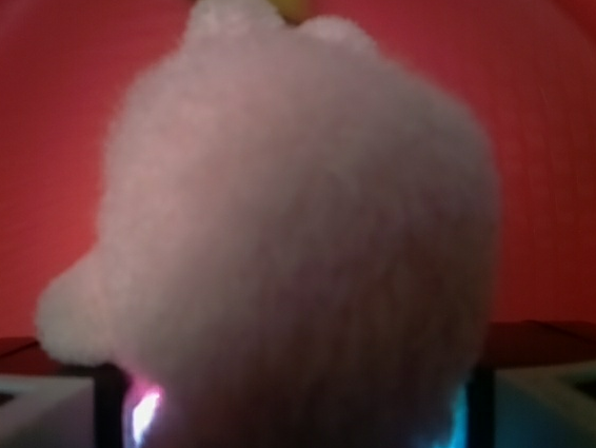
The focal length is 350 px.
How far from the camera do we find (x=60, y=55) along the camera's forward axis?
0.130 m

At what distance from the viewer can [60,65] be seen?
130mm

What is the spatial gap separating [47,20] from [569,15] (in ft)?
0.675

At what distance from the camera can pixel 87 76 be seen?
0.130 meters

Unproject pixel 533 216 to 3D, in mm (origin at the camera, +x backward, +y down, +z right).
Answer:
(-122, -3, 83)

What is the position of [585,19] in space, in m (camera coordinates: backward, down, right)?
(-0.119, -0.076, 0.108)

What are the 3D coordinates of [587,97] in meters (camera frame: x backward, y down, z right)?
(-0.122, -0.046, 0.106)

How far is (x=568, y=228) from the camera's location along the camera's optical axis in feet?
0.399

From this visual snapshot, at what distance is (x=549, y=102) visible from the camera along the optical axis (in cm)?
12.2

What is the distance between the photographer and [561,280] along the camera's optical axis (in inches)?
4.78

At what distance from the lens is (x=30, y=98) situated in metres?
0.131

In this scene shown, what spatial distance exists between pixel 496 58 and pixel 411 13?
3.4 centimetres

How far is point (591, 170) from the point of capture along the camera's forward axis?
12.1cm

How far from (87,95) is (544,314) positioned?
19.0cm

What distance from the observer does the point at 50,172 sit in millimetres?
131

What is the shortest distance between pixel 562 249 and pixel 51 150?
198 millimetres

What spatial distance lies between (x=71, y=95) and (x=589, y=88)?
19.8 cm

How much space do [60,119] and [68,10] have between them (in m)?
0.046
